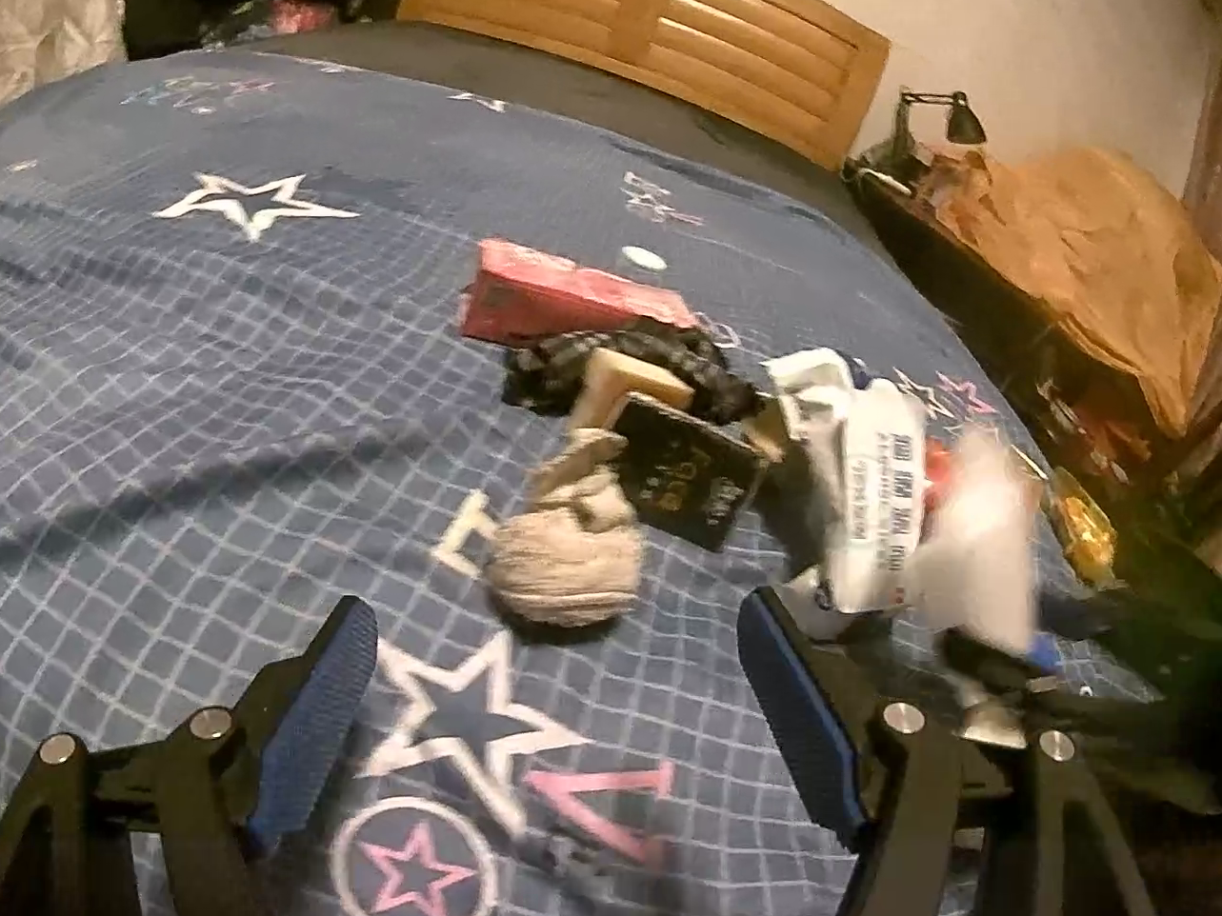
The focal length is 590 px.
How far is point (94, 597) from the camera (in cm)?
12.7
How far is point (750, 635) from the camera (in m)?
0.102
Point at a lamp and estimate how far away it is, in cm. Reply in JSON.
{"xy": [967, 123], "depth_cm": 110.7}
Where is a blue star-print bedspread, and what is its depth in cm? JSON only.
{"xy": [107, 400], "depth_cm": 17.9}
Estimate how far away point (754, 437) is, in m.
0.258
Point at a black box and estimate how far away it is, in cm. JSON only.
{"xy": [688, 481], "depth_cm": 22.8}
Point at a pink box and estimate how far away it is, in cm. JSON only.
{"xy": [564, 295], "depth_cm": 28.7}
